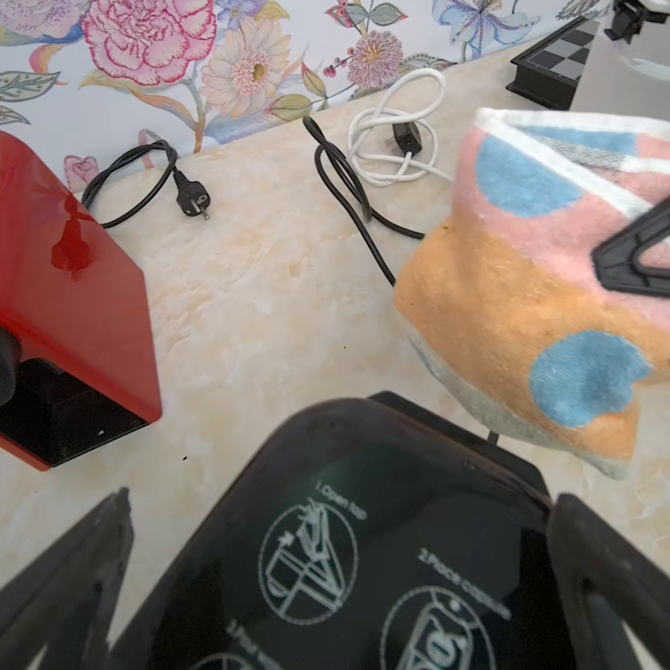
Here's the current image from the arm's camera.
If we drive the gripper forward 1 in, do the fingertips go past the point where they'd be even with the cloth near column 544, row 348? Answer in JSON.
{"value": false}
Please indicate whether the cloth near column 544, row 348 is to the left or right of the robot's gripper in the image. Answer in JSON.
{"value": "right"}
